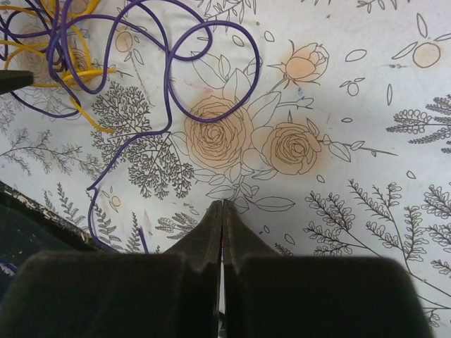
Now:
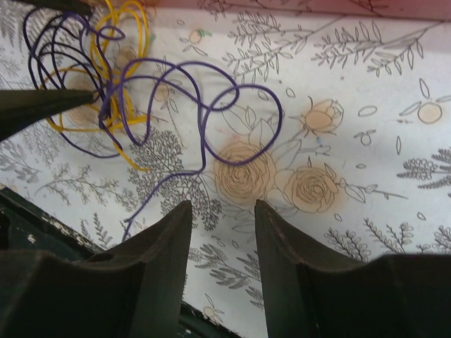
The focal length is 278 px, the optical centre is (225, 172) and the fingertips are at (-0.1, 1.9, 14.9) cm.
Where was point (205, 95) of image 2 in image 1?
[173, 42]
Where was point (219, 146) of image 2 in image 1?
[190, 103]
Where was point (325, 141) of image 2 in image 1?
[308, 93]
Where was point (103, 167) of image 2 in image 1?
[64, 131]
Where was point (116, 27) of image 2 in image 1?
out of view
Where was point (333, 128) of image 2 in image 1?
[317, 77]
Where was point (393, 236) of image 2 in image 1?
[380, 198]
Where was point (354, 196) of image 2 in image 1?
[339, 154]
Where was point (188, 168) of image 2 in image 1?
[156, 129]
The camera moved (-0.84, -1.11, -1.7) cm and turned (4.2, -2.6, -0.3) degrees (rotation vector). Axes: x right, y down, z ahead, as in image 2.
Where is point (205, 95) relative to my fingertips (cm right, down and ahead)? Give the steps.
In image 1: (173, 42)
Lens distortion: small
With the camera's turn undone = (173, 42) rotated by (-4.2, 2.6, 0.3) degrees = (188, 67)
Disparity in y = 67 - 95 = -28 px
Pixels from centre = 67 - 172 = -105 px
Depth = (focal length * move down - pixels from centre * move ahead) / disparity = (278 * (-1.11) - (-105) * (-1.7)) / (-28) = (-308.58 - 178.5) / (-28) = -487.08 / (-28) = 17.4 cm
Right of the camera = (x - centre x) * depth / focal length = (205 - 225) * 17.4 / 278 = -1.3 cm
Down from the camera = (y - centre y) * depth / focal length = (95 - 172) * 17.4 / 278 = -4.8 cm
From the fingertips = (right, down, depth) - fingertips = (-1.3, -4.8, 17.4) - (-0.1, 1.9, 14.9) = (-1.2, -6.7, 2.5) cm
Between the fingers? no
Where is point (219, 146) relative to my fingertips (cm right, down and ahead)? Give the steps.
In image 1: (190, 103)
Lens distortion: small
With the camera's turn undone = (190, 103) rotated by (-4.2, 2.6, 0.3) degrees = (203, 124)
Disparity in y = 124 - 146 = -22 px
Pixels from centre = 124 - 172 = -48 px
Depth = (focal length * move down - pixels from centre * move ahead) / disparity = (278 * (-1.11) - (-48) * (-1.7)) / (-22) = (-308.58 - 81.6) / (-22) = -390.18 / (-22) = 17.7 cm
Right of the camera = (x - centre x) * depth / focal length = (219 - 225) * 17.7 / 278 = -0.4 cm
Down from the camera = (y - centre y) * depth / focal length = (146 - 172) * 17.7 / 278 = -1.7 cm
From the fingertips = (right, down, depth) - fingertips = (-0.4, -1.7, 17.7) - (-0.1, 1.9, 14.9) = (-0.3, -3.6, 2.8) cm
Between the fingers? no
